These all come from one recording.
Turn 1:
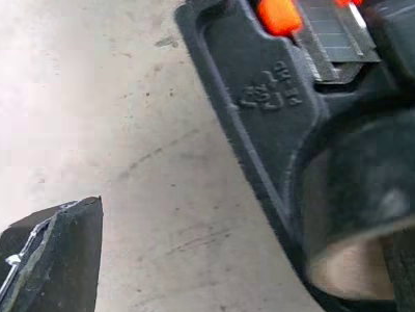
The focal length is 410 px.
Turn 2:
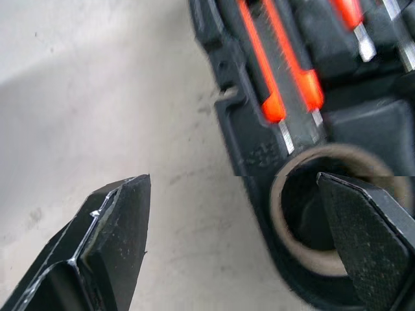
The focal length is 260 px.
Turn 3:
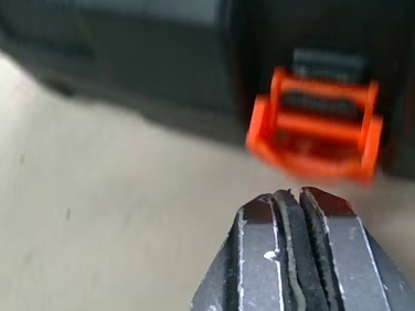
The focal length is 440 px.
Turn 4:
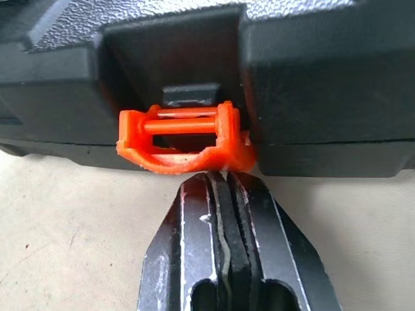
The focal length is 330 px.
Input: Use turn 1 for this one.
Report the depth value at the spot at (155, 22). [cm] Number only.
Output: 15.6
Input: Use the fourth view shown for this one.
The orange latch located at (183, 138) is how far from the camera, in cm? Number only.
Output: 8.1
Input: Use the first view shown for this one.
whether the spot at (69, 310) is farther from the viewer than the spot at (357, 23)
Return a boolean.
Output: false
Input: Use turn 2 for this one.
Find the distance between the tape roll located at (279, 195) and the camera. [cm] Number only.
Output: 11.0
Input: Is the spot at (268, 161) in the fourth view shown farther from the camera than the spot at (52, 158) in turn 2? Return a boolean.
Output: false
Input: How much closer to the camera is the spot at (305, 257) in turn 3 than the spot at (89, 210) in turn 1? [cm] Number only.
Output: 2.2
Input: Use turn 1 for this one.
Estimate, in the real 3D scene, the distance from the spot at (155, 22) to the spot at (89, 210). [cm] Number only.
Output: 9.1
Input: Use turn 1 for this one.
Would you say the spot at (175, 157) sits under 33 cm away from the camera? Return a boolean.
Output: true
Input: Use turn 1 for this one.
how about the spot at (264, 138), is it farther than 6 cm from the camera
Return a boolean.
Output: true
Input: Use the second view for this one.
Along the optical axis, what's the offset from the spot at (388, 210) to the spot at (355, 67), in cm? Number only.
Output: 5.9
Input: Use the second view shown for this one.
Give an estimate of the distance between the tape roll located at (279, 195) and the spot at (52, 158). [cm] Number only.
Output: 15.6
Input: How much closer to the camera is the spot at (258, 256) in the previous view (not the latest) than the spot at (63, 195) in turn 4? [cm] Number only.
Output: 6.1
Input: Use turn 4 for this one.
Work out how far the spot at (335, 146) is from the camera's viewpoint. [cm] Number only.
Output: 8.0
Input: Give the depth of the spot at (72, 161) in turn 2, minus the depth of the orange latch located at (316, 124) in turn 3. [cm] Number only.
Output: 8.3
